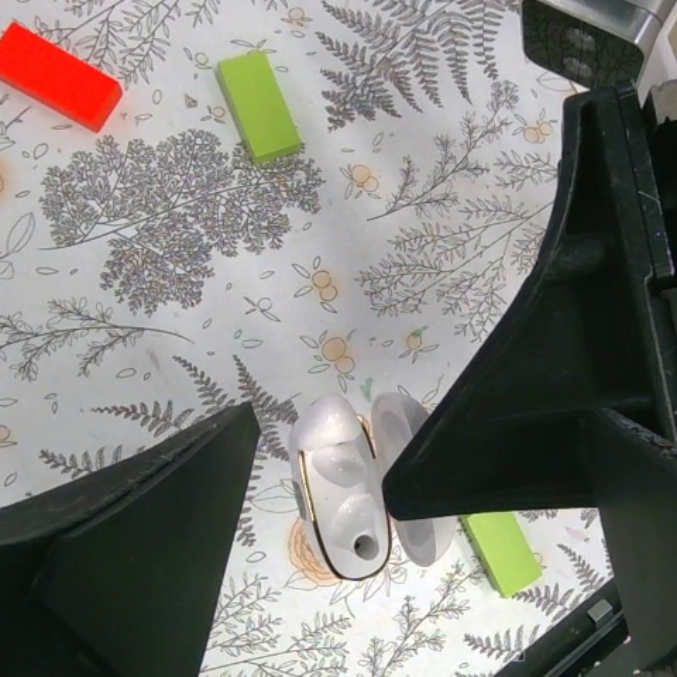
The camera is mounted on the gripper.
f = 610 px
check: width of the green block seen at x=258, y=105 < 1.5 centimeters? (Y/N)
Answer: N
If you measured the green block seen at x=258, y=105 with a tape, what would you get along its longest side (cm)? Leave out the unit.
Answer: 5.3
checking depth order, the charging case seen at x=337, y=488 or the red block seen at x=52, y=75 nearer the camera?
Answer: charging case
